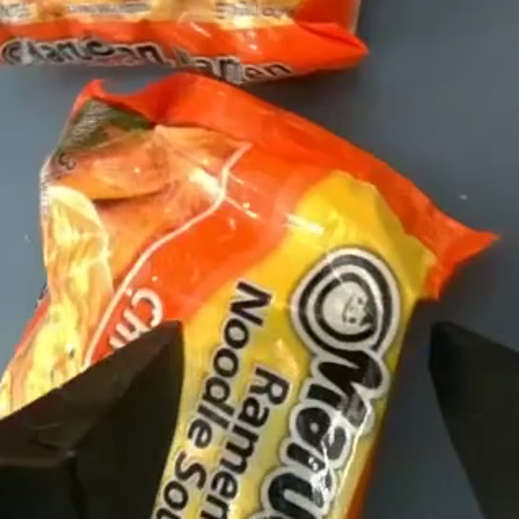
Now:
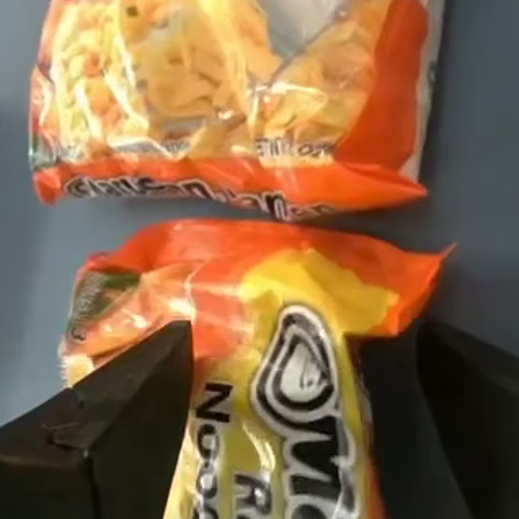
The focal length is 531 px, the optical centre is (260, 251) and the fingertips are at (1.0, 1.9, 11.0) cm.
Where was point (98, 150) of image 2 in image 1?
[48, 9]
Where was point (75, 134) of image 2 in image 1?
out of view
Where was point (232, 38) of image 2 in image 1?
out of view
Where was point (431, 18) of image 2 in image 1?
out of view
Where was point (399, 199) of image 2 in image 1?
[343, 59]
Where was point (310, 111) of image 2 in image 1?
out of view
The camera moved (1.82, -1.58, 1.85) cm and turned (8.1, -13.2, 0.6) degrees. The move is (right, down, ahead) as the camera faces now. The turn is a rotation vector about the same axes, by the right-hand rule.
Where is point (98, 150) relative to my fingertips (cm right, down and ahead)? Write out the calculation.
Same point in image 1: (48, 9)
Lens distortion: small
With the camera's turn undone = (48, 9) rotated by (-8.1, 13.2, -0.6) degrees = (185, 108)
Shift in x = 185 - 98 = 87 px
Pixels from centre = 185 - 260 = -75 px
Depth = (focal length * move right - pixels from centre * move ahead) / shift = (531 * 1.82 - (-75) * 1.85) / 87 = (966.42 - (-138.75)) / 87 = 1105.17 / 87 = 12.7 cm
Right of the camera = (x - centre x) * depth / focal length = (98 - 260) * 12.7 / 531 = -3.9 cm
Down from the camera = (y - centre y) * depth / focal length = (150 - 251) * 12.7 / 531 = -2.4 cm
From the fingertips = (right, down, depth) - fingertips = (-3.9, -2.4, 12.7) - (1.0, 1.9, 11.0) = (-4.9, -4.3, 1.7) cm
Would the fingertips close on that exact spot? no
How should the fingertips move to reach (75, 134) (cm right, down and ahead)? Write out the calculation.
Same point in image 1: out of view, so can't triangulate
Estimated depth ~ 13.4 cm
Right of the camera = (x - centre x) * depth / focal length = (75 - 260) * 13.4 / 531 = -4.7 cm
Down from the camera = (y - centre y) * depth / focal length = (134 - 251) * 13.4 / 531 = -3.0 cm
From the fingertips = (right, down, depth) - fingertips = (-4.7, -3.0, 13.4) - (1.0, 1.9, 11.0) = (-5.7, -4.9, 2.4) cm
Would the fingertips close on that exact spot? no
